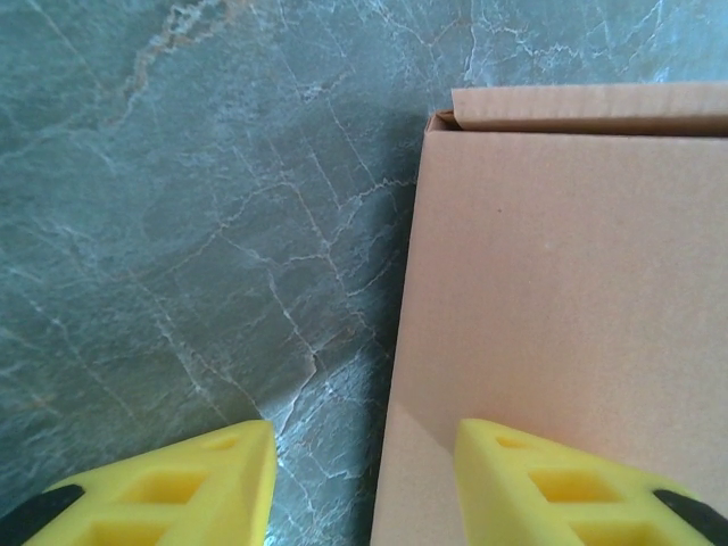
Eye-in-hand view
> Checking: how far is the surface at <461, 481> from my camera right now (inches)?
3.4
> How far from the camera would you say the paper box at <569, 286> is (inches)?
3.2
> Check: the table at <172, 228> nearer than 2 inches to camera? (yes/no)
no
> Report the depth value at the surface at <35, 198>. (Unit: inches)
2.4
